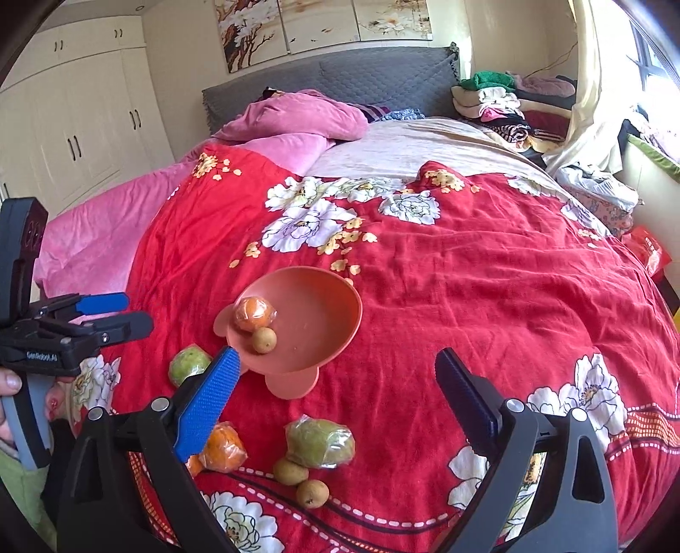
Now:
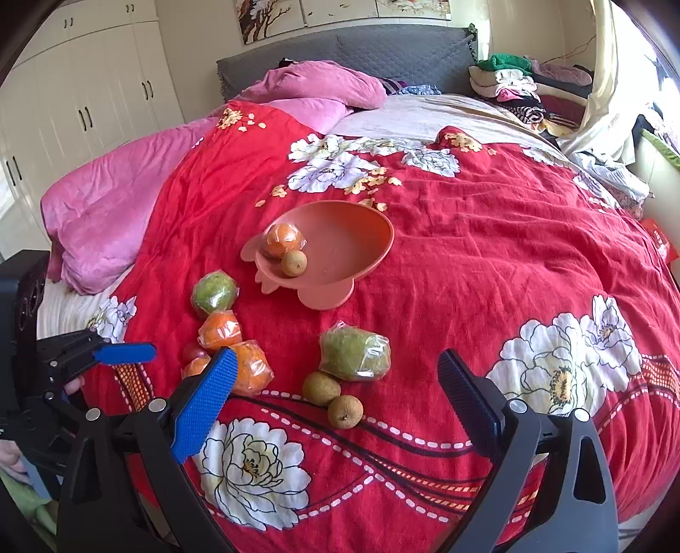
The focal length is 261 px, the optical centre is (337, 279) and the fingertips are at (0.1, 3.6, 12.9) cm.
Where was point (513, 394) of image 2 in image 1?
[476, 479]
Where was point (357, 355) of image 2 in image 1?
[319, 451]
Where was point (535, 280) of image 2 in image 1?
[513, 351]
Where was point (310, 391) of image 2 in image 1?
[279, 475]
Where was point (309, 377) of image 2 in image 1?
[277, 463]
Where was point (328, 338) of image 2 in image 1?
[292, 433]
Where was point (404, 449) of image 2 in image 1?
[366, 528]
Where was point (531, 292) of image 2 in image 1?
[507, 368]
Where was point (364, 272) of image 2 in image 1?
[330, 359]
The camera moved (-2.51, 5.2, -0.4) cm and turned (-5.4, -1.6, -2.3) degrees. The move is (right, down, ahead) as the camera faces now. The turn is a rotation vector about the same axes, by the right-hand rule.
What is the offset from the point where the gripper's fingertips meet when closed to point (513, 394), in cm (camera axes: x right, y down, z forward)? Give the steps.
Match in image 1: (476, 479)
Lens distortion: too large to triangulate
Depth by eye ≈ 13.4 cm
Right of the camera ≈ 11.9 cm
Down from the camera ≈ 7.7 cm
From the fingertips = (right, down, depth) − fingertips = (11.9, 7.7, 13.4) − (0.1, 3.6, 12.9) = (11.8, 4.1, 0.5) cm
Between the fingers? no
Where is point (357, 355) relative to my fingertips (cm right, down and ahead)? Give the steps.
Match in image 1: (319, 451)
Lens distortion: too large to triangulate
Depth by eye ≈ 16.4 cm
Right of the camera = (x − centre x) × depth ÷ focal length = (357 − 337) × 16.4 ÷ 261 = 1.3 cm
Down from the camera = (y − centre y) × depth ÷ focal length = (355 − 279) × 16.4 ÷ 261 = 4.8 cm
From the fingertips = (right, down, depth) − fingertips = (1.3, 4.8, 16.4) − (0.1, 3.6, 12.9) = (1.2, 1.2, 3.5) cm
Between the fingers? no
